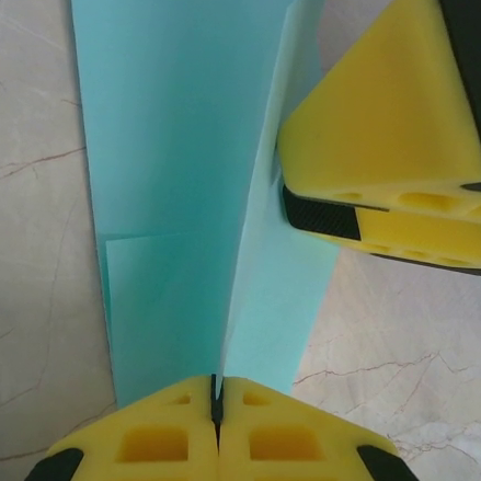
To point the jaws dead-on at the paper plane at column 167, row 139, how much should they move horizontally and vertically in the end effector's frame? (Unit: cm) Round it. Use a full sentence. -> The end effector points straight at the paper plane at column 167, row 139 after shifting 1 cm left and 5 cm up.
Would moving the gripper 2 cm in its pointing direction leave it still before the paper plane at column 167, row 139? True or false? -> true
